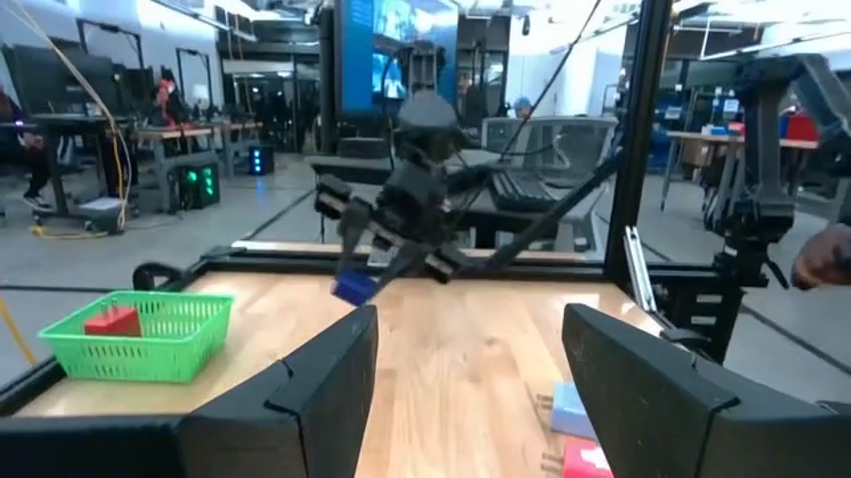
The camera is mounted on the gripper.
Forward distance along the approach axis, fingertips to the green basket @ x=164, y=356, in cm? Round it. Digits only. 27
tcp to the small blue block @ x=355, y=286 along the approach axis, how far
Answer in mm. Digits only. 272
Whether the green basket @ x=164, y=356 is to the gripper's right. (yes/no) No.
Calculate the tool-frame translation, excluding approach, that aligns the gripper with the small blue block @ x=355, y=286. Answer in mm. 80 to the left / 121 down
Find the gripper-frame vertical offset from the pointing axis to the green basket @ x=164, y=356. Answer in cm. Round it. 20 down
